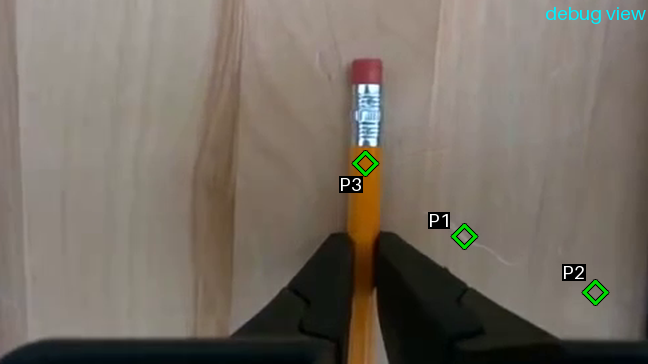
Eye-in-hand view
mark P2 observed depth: 4.7 in
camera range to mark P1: 4.3 in
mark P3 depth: 3.7 in
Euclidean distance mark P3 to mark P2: 3.1 in
